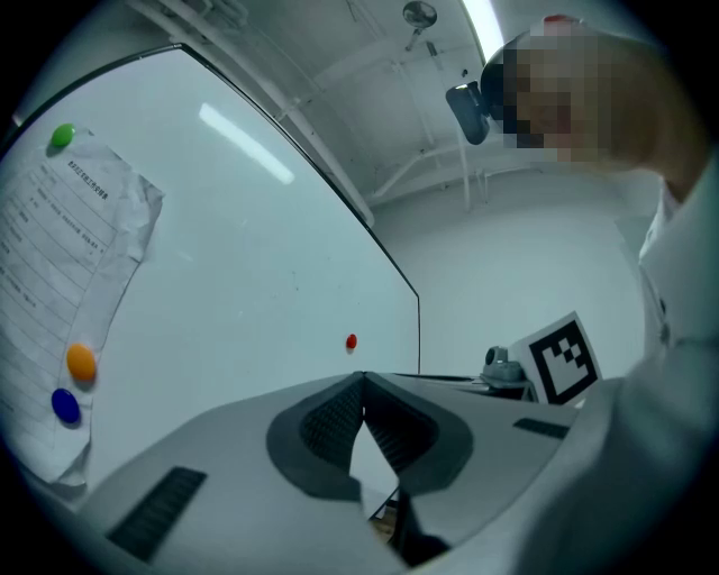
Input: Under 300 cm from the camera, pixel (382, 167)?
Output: Yes
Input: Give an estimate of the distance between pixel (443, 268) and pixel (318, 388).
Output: Roughly 178.9 cm
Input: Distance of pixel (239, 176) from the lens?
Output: Roughly 18.2 cm
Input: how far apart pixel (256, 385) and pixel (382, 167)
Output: Roughly 260.6 cm
